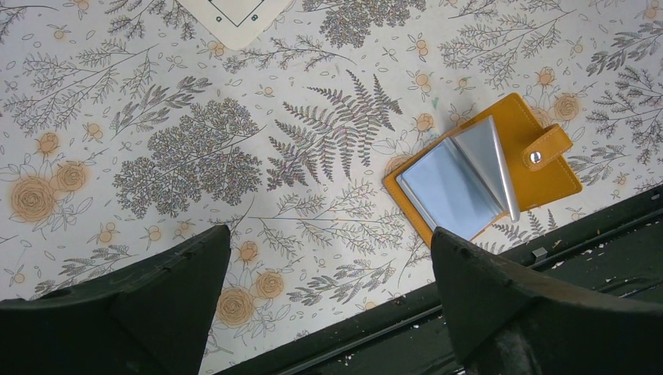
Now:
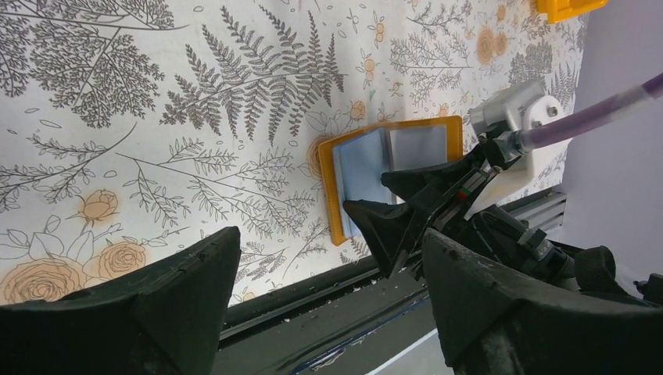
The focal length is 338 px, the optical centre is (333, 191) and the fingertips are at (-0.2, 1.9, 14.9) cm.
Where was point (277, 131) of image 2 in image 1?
[351, 167]
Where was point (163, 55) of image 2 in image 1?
[258, 149]
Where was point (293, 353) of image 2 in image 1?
[435, 359]
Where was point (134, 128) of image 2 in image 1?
[254, 199]
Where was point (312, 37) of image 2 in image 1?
[356, 86]
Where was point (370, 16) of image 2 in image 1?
[406, 40]
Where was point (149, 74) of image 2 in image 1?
[253, 164]
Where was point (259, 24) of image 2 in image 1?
[311, 99]
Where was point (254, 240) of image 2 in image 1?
[359, 257]
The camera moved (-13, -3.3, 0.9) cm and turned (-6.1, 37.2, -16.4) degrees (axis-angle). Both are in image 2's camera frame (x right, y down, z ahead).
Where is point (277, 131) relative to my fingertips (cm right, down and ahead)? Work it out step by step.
Match in image 1: (351, 167)
Lens distortion: small
Corrected for the turn = (351, 167) rotated by (6.1, -37.2, 16.4) degrees = (120, 92)
Shift in x = 120 − 277 = -157 px
Pixels from centre = 120 − 333 = -213 px
Depth = (focal length × move right − pixels from centre × move ahead) / shift = (338 × (-13) − (-213) × 0.9) / (-157) = (-4394 − (-191.7)) / (-157) = -4202.3 / (-157) = 26.8 cm
Right of the camera = (x − centre x) × depth / focal length = (277 − 333) × 26.8 / 338 = -4.4 cm
Down from the camera = (y − centre y) × depth / focal length = (131 − 191) × 26.8 / 338 = -4.8 cm
Offset = (right, down, depth) − fingertips = (-4.4, -4.8, 26.8) − (-0.2, 1.9, 14.9) = (-4.2, -6.7, 11.9) cm
Between the fingers? no
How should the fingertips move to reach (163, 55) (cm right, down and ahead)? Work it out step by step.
Match in image 1: (258, 149)
Lens distortion: small
Corrected for the turn = (258, 149) rotated by (6.1, -37.2, 16.4) degrees = (-34, 8)
Shift in x = -34 − 163 = -197 px
Pixels from centre = -34 − 333 = -367 px
Depth = (focal length × move right − pixels from centre × move ahead) / shift = (338 × (-13) − (-367) × 0.9) / (-197) = (-4394 − (-330.3)) / (-197) = -4063.7 / (-197) = 20.6 cm
Right of the camera ≈ -10.5 cm
Down from the camera ≈ -8.4 cm
Offset = (right, down, depth) − fingertips = (-10.5, -8.4, 20.6) − (-0.2, 1.9, 14.9) = (-10.3, -10.3, 5.7) cm
Between the fingers? no
